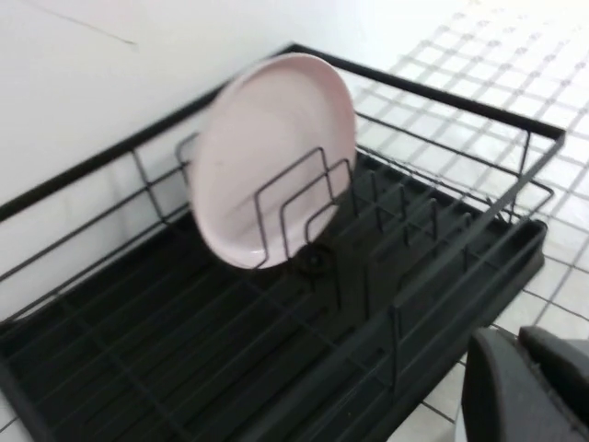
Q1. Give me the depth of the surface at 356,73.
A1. About 54.3 centimetres.

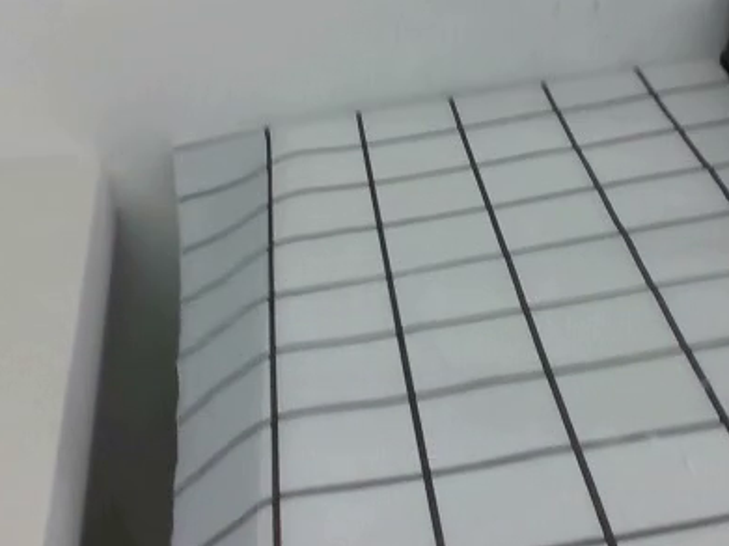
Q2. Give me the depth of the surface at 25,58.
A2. About 56.3 centimetres.

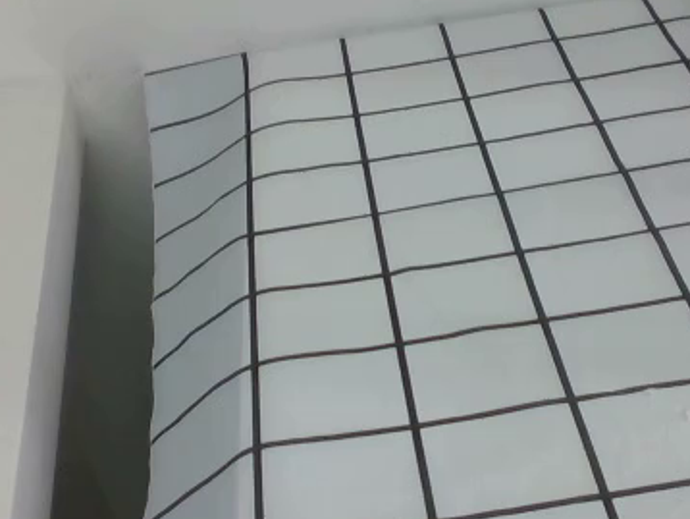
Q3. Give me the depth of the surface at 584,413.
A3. About 36.5 centimetres.

